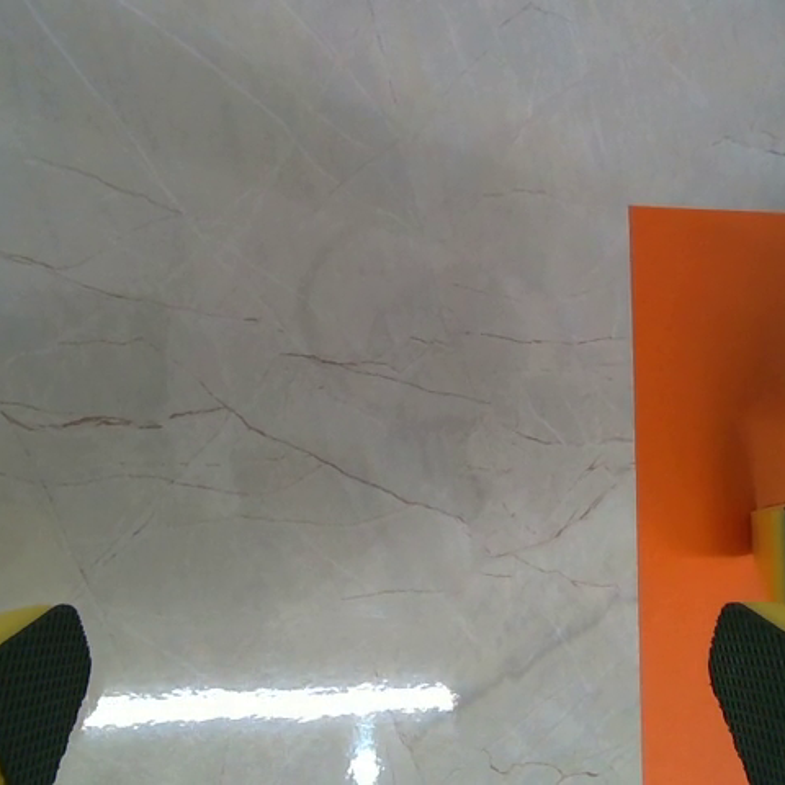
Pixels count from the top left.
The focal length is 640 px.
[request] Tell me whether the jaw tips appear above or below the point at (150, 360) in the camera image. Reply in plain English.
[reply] The jaw tips appear below the point at (150, 360) in the camera image.
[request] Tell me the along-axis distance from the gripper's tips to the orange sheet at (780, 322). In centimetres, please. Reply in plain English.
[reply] Projected onto the approach axis, the distance from the fingertips to the orange sheet at (780, 322) comes to 11.1 centimetres.
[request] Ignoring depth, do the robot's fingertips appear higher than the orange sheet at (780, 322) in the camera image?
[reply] No.
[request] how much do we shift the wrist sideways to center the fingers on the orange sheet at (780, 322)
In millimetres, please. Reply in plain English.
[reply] For the fingers to line up with the orange sheet at (780, 322), the hand should shift 115 millimetres to the right.
